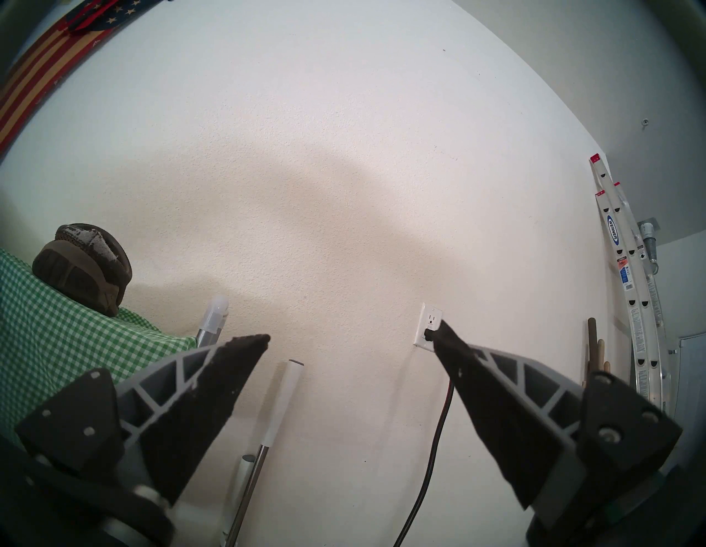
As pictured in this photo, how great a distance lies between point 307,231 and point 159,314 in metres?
0.341

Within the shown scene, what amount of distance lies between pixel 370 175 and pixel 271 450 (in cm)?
68.6

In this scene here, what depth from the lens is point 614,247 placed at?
1.285 meters

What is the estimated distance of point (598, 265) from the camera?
121.7cm

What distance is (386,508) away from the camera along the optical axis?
53.2 cm

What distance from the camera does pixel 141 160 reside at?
49.7 centimetres

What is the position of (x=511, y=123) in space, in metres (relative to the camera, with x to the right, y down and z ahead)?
(0.765, -0.682, 1.144)

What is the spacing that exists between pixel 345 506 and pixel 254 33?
1.253 meters

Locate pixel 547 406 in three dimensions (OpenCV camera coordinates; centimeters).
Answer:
(5.2, 3.6, 6.1)

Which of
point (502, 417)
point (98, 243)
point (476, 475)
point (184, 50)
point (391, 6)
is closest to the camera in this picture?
point (502, 417)

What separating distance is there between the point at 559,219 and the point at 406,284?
0.958 metres

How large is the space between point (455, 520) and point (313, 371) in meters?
0.591

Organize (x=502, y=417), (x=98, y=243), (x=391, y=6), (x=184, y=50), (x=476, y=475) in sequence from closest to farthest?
(x=502, y=417)
(x=98, y=243)
(x=184, y=50)
(x=476, y=475)
(x=391, y=6)

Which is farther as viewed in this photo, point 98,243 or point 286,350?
point 286,350

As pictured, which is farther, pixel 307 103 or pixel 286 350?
pixel 307 103

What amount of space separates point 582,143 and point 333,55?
73.39 inches

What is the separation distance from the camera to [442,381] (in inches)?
26.24

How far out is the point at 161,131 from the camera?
1.723ft

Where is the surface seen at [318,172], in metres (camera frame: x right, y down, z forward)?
(-0.076, -0.238, 0.659)

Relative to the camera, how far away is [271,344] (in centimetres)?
52.5

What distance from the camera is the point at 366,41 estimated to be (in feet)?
2.847

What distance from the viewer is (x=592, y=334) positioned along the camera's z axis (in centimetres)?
98.4

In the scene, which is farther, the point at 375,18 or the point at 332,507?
the point at 375,18
